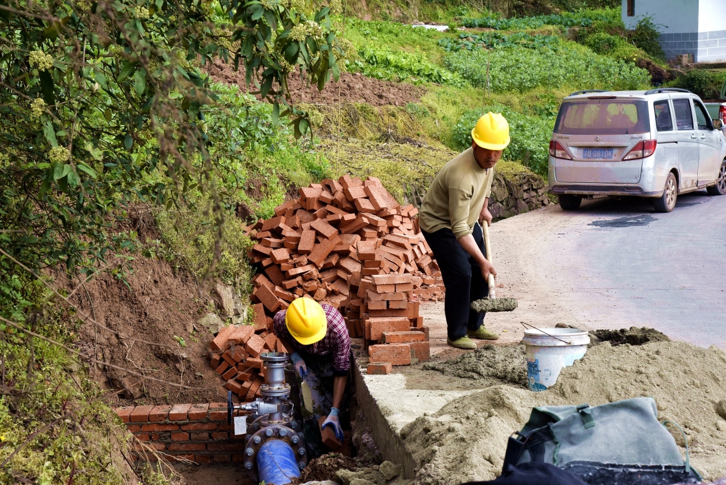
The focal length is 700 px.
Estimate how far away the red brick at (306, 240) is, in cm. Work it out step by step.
Edges: (310, 229), (304, 253)
Actual size ~ 30.1 cm
Size in the image = sqrt((310 - 304)**2 + (253 - 229)**2) = 25 px
Depth = focal length * actual size / size in the image = 700 * 30.1 / 25 = 842.8 cm
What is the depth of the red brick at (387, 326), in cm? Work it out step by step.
Edges: (365, 329), (410, 328)
Actual size ~ 36.8 cm
Size in the image = sqrt((410 - 365)**2 + (329 - 328)**2) = 45 px
Depth = focal length * actual size / size in the image = 700 * 36.8 / 45 = 572.4 cm
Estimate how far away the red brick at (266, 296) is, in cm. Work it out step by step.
Edges: (258, 287), (277, 308)
Actual size ~ 32.2 cm
Size in the image = sqrt((277 - 258)**2 + (308 - 287)**2) = 28 px
Depth = focal length * actual size / size in the image = 700 * 32.2 / 28 = 805.0 cm
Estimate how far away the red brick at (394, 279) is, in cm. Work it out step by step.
Edges: (371, 279), (412, 277)
Actual size ~ 33.9 cm
Size in the image = sqrt((412 - 371)**2 + (279 - 277)**2) = 41 px
Depth = focal length * actual size / size in the image = 700 * 33.9 / 41 = 578.8 cm
